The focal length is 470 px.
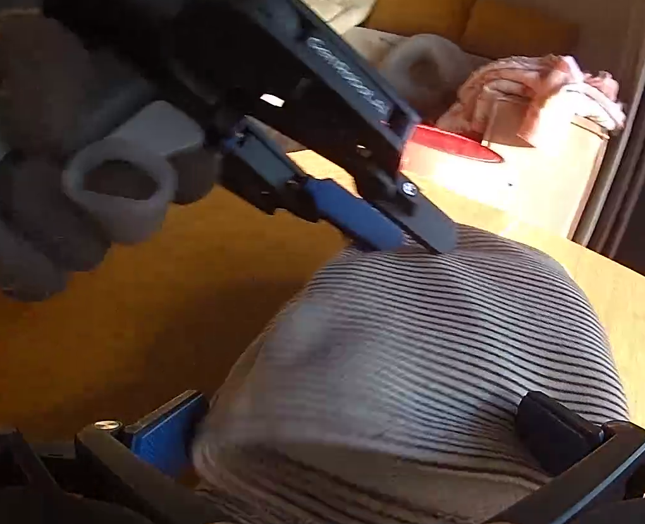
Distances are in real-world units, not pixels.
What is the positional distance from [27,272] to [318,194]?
0.140m

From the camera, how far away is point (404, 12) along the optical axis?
160.4cm

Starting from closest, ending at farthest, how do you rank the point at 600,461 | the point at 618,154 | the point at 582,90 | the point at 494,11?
1. the point at 600,461
2. the point at 582,90
3. the point at 618,154
4. the point at 494,11

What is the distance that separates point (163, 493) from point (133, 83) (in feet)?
0.426

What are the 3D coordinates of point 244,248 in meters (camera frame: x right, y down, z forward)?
(-0.057, -0.010, 0.344)

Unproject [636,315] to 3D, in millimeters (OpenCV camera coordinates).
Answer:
(290, 47, 367)

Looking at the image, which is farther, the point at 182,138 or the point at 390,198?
the point at 390,198

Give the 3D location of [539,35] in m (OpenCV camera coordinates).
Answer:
(0.752, -0.820, 1.415)

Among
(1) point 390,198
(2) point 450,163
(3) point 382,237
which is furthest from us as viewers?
(2) point 450,163

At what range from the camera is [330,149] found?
0.181 metres

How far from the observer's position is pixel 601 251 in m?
1.045

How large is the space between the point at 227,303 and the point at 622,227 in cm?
108.6

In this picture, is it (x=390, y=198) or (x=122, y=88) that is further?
(x=390, y=198)

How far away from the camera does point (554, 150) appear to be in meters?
0.835

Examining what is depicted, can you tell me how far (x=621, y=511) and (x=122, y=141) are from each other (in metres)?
0.158

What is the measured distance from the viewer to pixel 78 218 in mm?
142

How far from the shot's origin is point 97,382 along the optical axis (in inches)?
7.91

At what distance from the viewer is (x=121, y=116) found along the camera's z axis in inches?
5.55

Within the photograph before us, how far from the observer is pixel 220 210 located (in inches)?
15.52

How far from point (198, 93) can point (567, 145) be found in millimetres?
861

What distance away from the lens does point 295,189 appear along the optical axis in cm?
23.8

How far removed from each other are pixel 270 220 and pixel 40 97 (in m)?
0.276

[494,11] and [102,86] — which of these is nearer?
[102,86]
